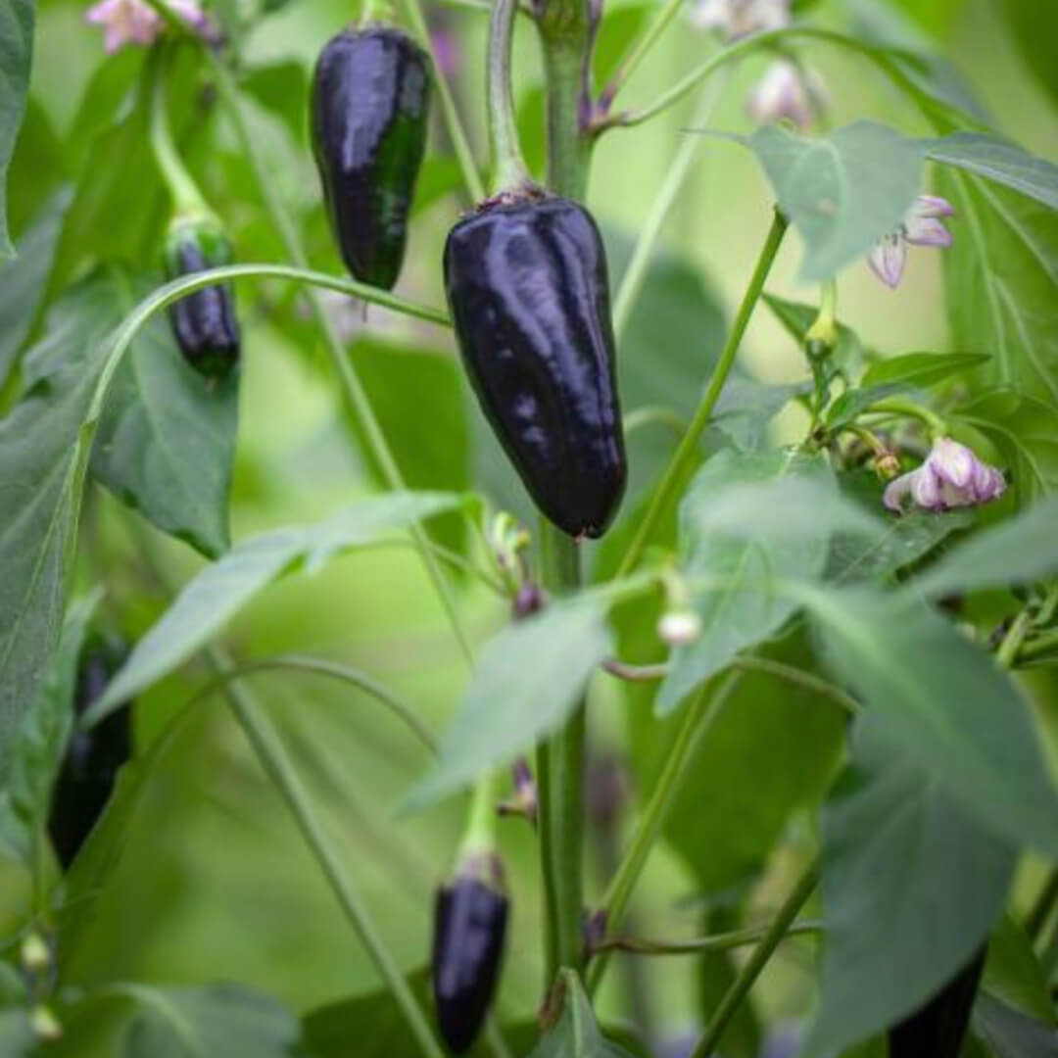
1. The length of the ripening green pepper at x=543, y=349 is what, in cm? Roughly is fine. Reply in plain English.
End to end, the ripening green pepper at x=543, y=349 spans about 6 centimetres.
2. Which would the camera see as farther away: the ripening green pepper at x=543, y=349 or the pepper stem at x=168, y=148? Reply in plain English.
Measured from the camera, the farther of the ripening green pepper at x=543, y=349 and the pepper stem at x=168, y=148 is the pepper stem.
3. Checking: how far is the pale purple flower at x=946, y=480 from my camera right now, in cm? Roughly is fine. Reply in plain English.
The depth of the pale purple flower at x=946, y=480 is 52 centimetres.
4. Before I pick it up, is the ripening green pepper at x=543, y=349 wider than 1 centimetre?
Yes
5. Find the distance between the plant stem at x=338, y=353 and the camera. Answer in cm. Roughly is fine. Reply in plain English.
The plant stem at x=338, y=353 is at a depth of 63 centimetres.
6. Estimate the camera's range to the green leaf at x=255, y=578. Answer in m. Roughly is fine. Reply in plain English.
The green leaf at x=255, y=578 appears at a camera distance of 0.46 metres.
